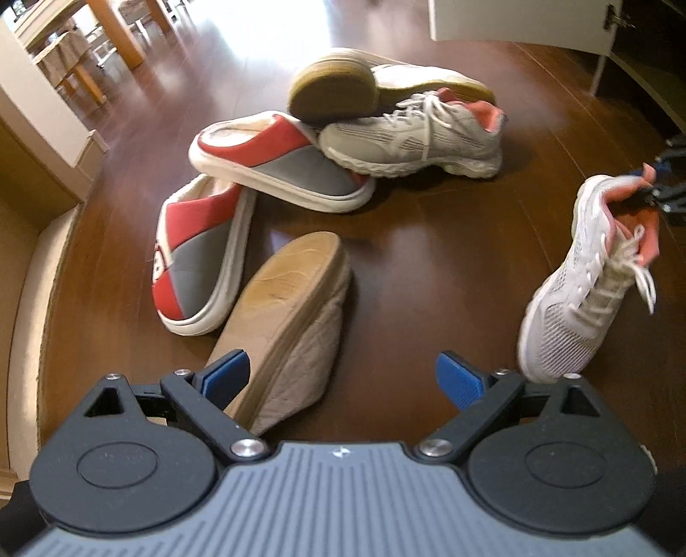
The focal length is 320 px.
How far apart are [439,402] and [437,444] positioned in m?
0.258

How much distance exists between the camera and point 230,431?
0.069 meters

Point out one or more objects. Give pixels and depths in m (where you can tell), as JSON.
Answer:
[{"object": "beige quilted slipper", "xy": [283, 326], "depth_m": 0.292}, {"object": "mesh sneaker", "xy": [588, 274]}]

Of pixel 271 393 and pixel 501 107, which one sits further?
pixel 501 107

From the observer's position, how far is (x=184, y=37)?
1.053 metres

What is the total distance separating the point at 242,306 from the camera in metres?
0.336

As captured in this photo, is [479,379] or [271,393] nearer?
[479,379]

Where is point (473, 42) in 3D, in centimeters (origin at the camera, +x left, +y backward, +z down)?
(-31.4, -58.0, -60.5)

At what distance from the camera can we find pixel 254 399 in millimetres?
272

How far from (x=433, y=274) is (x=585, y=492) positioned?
12.78 inches

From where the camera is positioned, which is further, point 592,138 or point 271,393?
point 592,138

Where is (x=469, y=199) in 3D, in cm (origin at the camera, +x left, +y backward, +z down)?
(-15.9, -38.8, -11.4)

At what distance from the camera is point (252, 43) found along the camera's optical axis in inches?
29.99

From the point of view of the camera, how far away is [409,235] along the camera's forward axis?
0.380 m

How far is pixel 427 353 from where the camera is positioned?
321 millimetres

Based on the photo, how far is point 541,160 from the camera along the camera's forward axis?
402mm

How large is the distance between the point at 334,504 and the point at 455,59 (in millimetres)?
774

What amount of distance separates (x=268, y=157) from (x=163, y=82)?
87.2cm
